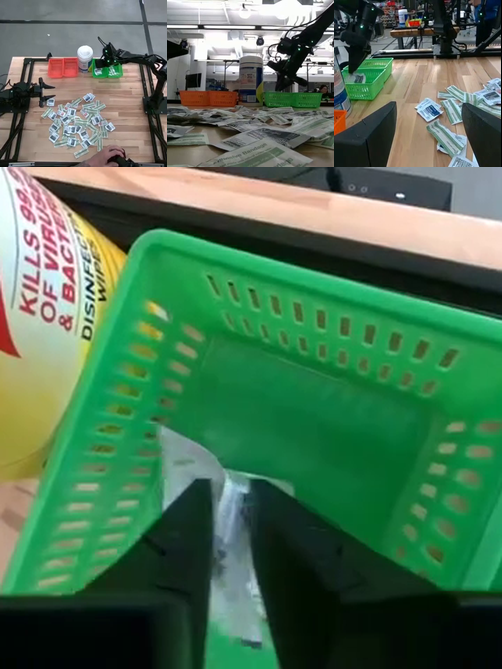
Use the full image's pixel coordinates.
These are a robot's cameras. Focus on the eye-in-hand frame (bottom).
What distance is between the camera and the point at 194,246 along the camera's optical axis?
12.4 centimetres

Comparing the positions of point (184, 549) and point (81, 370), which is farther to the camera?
point (81, 370)

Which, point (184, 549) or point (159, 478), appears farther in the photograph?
point (159, 478)

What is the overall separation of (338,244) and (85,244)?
8.8 centimetres

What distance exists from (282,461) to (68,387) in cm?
8.2

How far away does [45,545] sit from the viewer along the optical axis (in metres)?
0.138

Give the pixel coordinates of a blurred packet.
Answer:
[229, 521]

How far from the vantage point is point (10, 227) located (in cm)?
10.1

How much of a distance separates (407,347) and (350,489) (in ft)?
0.188

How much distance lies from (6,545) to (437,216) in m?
0.233

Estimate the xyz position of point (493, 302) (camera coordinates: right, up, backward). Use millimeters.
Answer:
(78, 37, -156)

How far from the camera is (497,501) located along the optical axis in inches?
4.08

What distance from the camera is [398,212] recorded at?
0.174 meters

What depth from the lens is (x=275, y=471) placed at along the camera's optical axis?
171 millimetres

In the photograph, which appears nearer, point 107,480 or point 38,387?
point 38,387

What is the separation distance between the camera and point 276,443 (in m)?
0.171

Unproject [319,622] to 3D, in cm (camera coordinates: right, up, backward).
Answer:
(1.0, -3.0, -6.7)

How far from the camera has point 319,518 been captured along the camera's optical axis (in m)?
0.082
